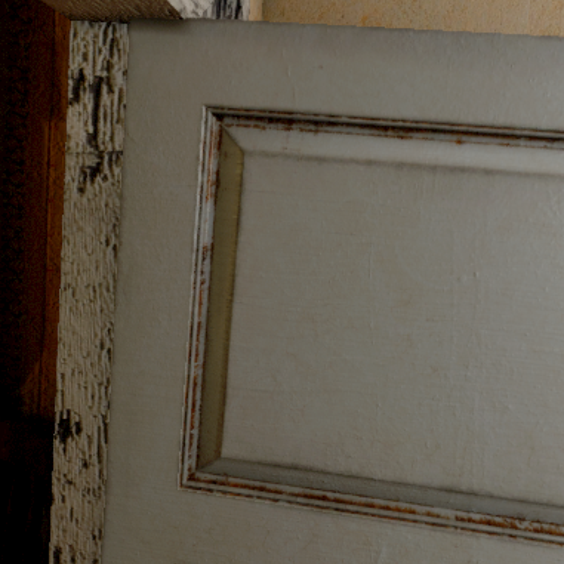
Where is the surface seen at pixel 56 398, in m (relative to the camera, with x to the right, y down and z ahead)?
(-0.44, 0.22, 0.96)

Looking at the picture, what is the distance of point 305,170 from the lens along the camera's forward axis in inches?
31.0

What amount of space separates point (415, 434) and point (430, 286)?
260 mm

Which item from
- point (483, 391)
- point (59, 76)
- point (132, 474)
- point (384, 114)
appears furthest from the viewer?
point (59, 76)

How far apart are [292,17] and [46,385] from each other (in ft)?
4.66

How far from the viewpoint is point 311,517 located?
89 cm

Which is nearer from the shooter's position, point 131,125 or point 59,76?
point 131,125

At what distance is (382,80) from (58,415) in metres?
0.87

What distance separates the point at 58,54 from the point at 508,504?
5.47ft

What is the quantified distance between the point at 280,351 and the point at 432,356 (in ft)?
0.86

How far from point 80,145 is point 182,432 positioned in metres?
0.56

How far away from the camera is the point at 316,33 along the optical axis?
0.75 m

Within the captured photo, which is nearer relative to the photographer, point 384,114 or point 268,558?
point 384,114

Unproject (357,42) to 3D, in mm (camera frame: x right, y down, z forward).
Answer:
(124, -394, 743)

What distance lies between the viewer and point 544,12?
1.24 m

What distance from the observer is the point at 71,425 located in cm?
96

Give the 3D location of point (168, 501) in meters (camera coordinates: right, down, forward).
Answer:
(-0.21, 0.40, 0.92)

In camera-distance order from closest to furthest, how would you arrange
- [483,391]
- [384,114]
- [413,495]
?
1. [384,114]
2. [483,391]
3. [413,495]

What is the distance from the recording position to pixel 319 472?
0.87 meters

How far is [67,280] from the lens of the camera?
916mm

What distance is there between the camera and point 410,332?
81 cm

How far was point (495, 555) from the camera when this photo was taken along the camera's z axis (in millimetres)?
851

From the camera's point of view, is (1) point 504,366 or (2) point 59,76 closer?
(1) point 504,366
